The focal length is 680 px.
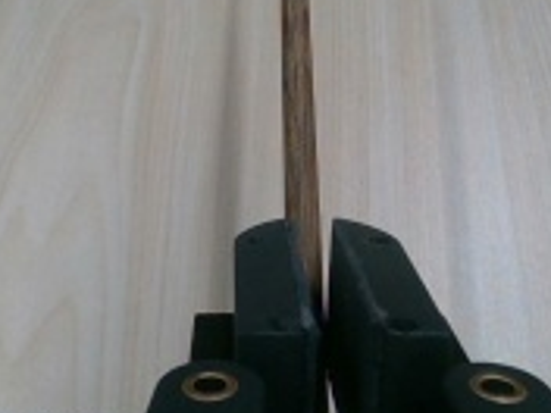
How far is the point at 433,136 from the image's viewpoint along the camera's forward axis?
218mm

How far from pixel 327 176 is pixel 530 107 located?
0.07 meters

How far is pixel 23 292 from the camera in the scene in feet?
0.65

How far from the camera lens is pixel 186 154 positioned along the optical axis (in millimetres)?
220

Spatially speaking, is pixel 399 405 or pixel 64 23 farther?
pixel 64 23

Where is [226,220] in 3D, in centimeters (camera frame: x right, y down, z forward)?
(-1.5, 0.4, 20.7)

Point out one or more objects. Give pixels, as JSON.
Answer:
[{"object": "chopstick", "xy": [298, 92]}]

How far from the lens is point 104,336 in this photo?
0.19 metres

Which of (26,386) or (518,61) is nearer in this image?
(26,386)

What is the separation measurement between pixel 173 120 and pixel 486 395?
17.4 centimetres

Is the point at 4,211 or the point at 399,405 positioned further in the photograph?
the point at 4,211

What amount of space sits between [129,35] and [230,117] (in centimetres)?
5.5

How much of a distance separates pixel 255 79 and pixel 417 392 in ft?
0.56

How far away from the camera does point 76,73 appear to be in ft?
0.79

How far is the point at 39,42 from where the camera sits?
0.825ft

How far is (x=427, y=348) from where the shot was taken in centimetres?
7.5

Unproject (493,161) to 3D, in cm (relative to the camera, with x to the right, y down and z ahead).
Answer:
(6.6, -1.4, 21.2)

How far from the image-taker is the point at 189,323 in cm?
19.0
